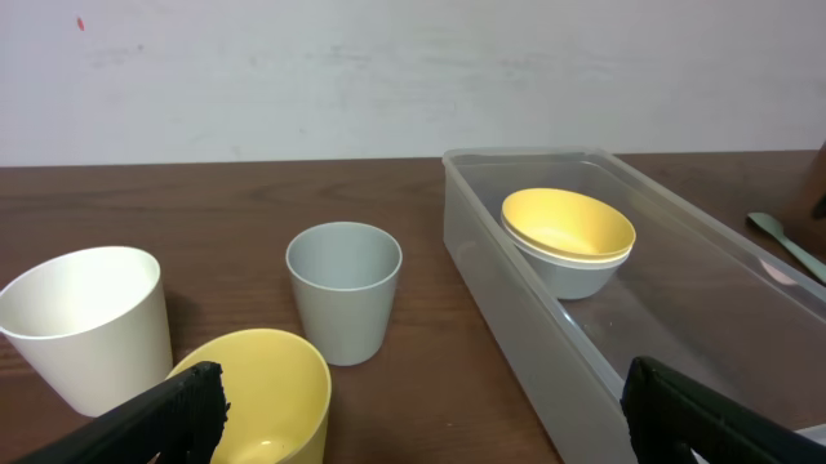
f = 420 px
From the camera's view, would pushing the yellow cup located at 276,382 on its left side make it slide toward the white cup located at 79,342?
no
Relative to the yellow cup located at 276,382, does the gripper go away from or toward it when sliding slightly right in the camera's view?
away from
